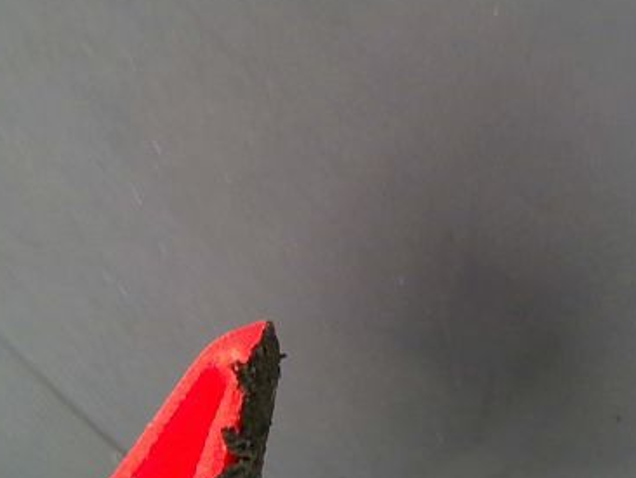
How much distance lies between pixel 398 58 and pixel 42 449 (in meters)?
0.19

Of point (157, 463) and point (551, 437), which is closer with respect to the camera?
point (157, 463)

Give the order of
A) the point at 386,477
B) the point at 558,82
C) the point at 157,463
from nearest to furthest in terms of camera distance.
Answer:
the point at 157,463, the point at 558,82, the point at 386,477

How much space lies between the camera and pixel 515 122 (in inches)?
9.51

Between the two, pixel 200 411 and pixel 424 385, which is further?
pixel 424 385

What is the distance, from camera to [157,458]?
0.243 ft

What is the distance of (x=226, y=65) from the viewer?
244 millimetres

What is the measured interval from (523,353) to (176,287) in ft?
0.43

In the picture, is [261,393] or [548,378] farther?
[548,378]

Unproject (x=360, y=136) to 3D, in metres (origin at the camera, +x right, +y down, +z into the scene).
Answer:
(0.016, -0.037, 0.245)

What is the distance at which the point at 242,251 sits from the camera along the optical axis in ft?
0.83

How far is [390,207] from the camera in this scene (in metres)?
0.25

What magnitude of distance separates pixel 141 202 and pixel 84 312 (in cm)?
4.5

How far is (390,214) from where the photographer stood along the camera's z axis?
248 mm

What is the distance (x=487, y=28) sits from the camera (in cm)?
23.8

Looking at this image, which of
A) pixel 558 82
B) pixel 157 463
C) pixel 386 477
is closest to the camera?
pixel 157 463

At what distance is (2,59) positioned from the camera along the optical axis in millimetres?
248

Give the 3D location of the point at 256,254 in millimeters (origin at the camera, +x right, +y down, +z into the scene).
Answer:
(-22, 5, 253)

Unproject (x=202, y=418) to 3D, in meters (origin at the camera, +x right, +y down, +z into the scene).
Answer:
(-0.013, 0.020, 0.081)

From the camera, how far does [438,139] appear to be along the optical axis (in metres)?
0.24

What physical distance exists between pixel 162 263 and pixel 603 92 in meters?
0.17

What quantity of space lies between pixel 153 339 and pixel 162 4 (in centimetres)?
12.1

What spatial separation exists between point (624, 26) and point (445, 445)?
172 mm
